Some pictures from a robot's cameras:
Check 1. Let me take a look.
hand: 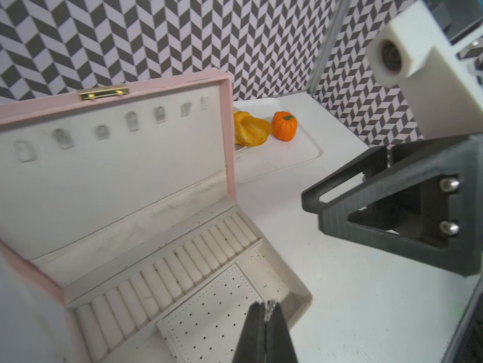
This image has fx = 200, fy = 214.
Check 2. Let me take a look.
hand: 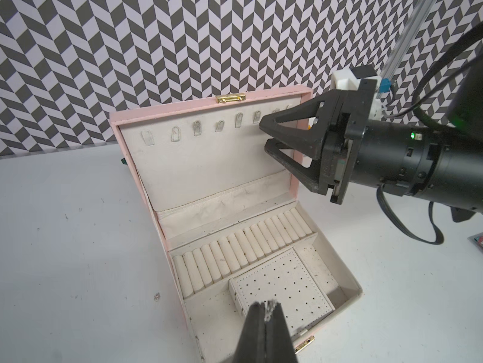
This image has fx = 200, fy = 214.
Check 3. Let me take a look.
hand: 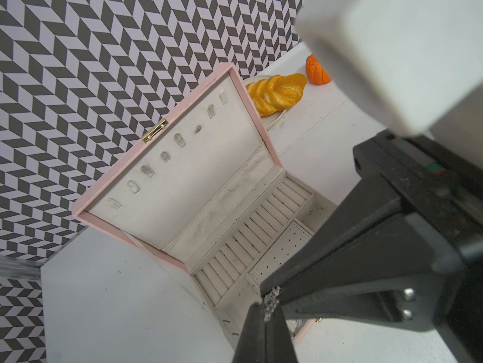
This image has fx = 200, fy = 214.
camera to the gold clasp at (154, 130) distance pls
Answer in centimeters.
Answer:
24.0 cm
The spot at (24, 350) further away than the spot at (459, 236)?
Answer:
yes
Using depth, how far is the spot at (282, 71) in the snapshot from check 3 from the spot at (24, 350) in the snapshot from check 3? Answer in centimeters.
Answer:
84.3 cm
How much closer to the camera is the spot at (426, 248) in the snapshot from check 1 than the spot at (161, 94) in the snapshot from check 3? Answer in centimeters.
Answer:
42.6 cm
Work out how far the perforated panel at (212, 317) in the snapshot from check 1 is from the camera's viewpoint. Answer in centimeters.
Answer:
25.2 cm
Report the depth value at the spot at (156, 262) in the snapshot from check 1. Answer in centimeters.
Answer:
28.3 cm
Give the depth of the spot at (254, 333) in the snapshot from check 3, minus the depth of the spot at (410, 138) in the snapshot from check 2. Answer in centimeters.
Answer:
-9.5 cm
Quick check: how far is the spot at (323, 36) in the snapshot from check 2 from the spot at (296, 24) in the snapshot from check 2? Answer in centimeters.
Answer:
10.0 cm
